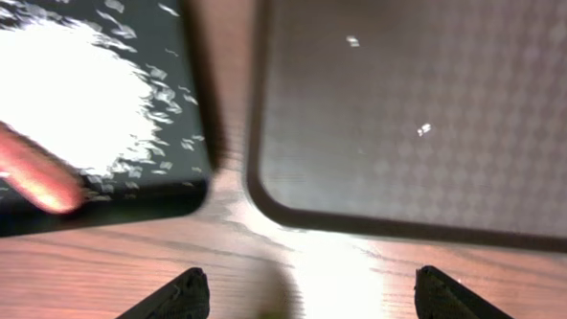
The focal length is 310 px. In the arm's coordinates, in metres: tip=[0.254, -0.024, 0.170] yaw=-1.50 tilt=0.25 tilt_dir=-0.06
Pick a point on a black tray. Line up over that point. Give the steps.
Black tray: at (431, 130)
Spot straight below the gripper: (301, 170)
Error right in the image ≈ 0.110 m
Error up in the image ≈ 0.034 m
Image right, in the arm's axes = (cos(yaw), sin(yaw)) = (cos(-1.50), sin(-1.50)) = (0.071, -0.997)
Image up, in the arm's axes = (-sin(yaw), cos(yaw)) = (0.997, 0.071)
Move = error right × image right + error up × image up = 0.110 × (0.071, -0.997) + 0.034 × (0.997, 0.071) = (0.042, -0.107) m
Target = tip + move = (0.254, -0.024) + (0.042, -0.107) = (0.296, -0.131) m
Length of the move = √(0.042² + (-0.107)²) = 0.115 m
Lined up to begin with (within 0.02 m)? 0.115 ≥ 0.02, so no
